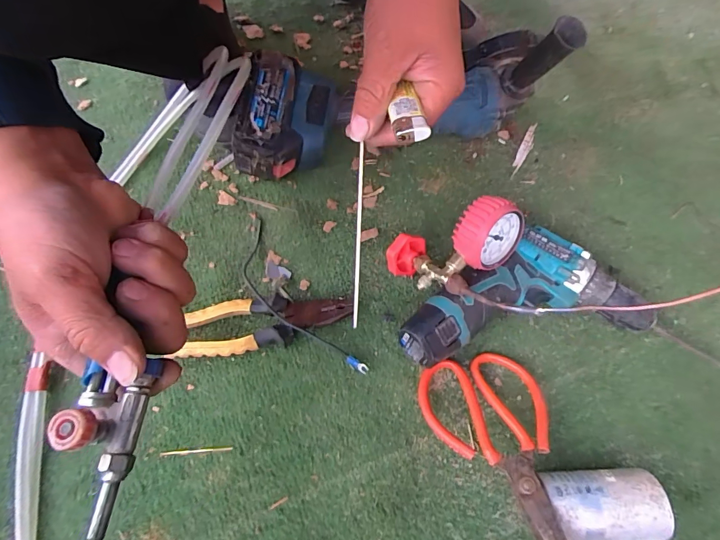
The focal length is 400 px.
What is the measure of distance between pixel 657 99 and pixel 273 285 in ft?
1.892

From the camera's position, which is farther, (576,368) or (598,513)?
(576,368)

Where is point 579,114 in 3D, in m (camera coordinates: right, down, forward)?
(0.298, -0.211, 0.547)

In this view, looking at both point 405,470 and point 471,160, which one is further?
point 471,160

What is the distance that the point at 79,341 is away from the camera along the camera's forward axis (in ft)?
0.650

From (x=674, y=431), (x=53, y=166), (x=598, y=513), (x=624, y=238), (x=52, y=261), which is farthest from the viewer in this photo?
(x=624, y=238)

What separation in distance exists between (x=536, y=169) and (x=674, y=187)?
156 mm

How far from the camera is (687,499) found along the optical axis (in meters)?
0.334

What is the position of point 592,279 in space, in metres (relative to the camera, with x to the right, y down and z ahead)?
(0.222, 0.009, 0.386)

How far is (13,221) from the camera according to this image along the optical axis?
20.1cm

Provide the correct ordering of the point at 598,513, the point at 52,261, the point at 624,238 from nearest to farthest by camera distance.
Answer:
the point at 52,261 → the point at 598,513 → the point at 624,238

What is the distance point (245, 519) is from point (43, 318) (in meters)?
0.210

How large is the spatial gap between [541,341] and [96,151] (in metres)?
0.419

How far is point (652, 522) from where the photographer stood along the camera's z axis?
0.954 ft

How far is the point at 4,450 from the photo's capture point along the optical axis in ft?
1.166

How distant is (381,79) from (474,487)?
335 millimetres

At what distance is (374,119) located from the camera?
28.5 centimetres

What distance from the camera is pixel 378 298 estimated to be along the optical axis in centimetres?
40.9

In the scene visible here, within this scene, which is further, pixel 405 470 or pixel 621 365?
pixel 621 365

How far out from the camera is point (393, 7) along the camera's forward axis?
259 mm

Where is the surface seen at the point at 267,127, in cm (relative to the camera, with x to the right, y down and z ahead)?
(-9.0, -13.9, 39.4)

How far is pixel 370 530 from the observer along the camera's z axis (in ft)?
1.052

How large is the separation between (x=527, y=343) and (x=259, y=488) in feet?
0.918
